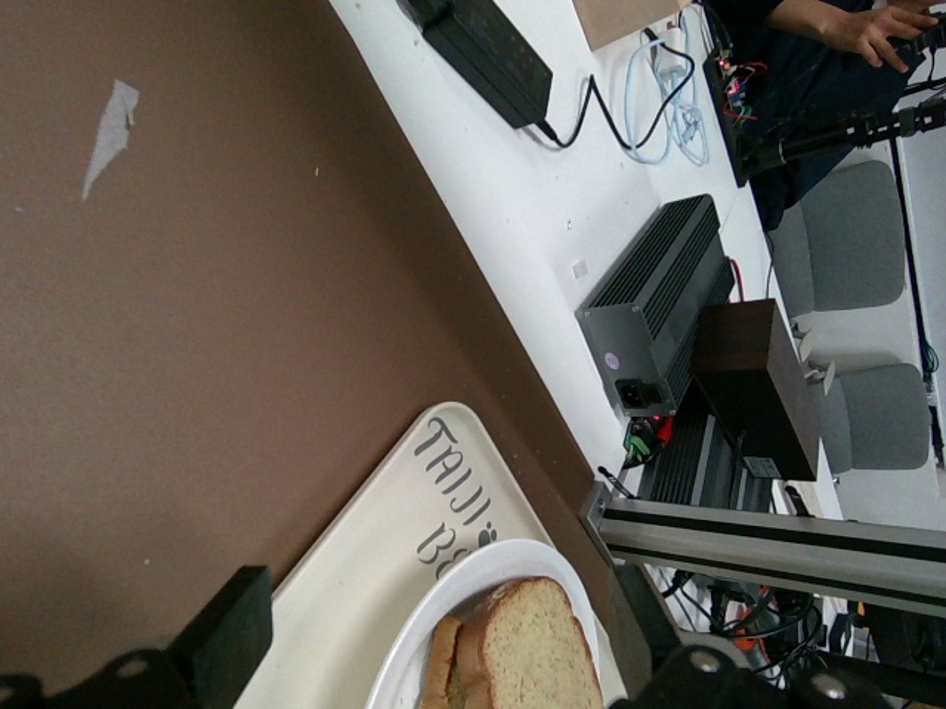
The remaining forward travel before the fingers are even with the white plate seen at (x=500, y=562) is 17.8 centimeters.
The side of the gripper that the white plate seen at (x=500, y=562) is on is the right.
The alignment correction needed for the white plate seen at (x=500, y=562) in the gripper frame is 2.4 centimeters to the right and 7.6 centimeters down.
